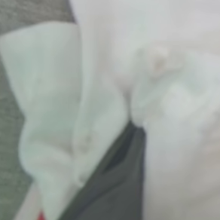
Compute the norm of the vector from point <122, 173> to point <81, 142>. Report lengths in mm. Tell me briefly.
It's about 17 mm.
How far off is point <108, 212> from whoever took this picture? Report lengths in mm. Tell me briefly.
I'd estimate 76 mm.
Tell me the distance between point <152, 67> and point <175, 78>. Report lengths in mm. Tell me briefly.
Estimated: 7 mm.
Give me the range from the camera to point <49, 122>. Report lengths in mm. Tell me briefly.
Around 98 mm.
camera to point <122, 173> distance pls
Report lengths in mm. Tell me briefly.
Point <122, 173> sits about 82 mm away.
